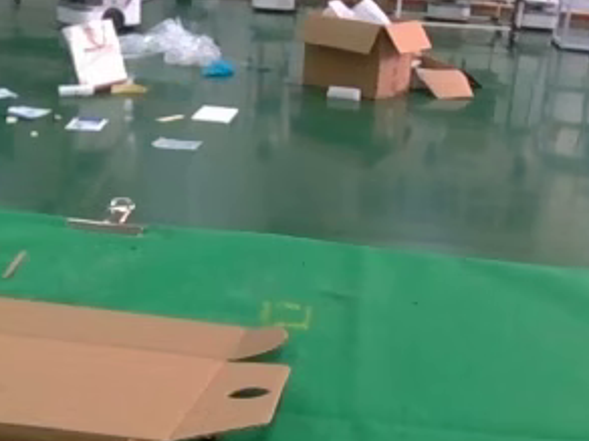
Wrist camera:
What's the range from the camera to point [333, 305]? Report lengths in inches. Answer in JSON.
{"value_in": 25.5}
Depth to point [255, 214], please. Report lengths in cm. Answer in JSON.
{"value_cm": 281.4}
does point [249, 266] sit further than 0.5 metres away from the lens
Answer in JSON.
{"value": true}
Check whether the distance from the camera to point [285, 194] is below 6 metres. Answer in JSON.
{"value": true}
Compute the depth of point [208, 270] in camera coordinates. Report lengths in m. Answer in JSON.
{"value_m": 0.693}
